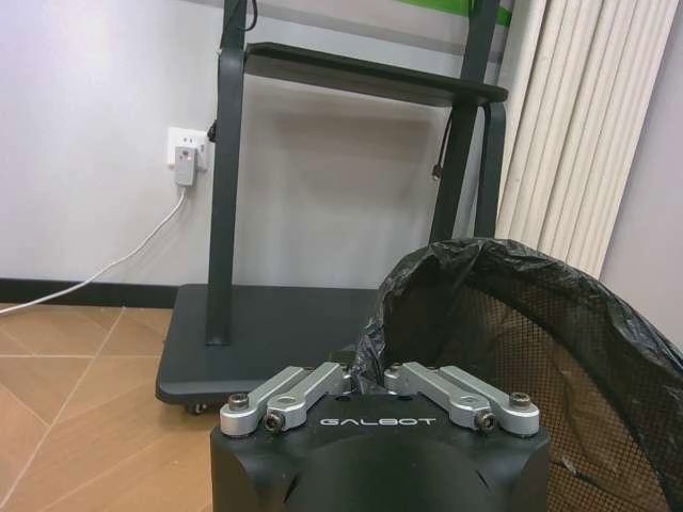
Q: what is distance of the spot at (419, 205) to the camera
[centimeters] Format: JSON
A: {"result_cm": 111.9}
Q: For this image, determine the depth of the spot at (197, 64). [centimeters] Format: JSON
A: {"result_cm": 90.2}
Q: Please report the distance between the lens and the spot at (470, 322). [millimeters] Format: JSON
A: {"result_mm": 268}
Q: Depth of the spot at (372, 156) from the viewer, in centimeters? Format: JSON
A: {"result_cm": 104.9}
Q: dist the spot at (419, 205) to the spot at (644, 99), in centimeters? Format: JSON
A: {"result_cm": 58.6}
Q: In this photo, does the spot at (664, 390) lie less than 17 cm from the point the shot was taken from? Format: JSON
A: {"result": false}
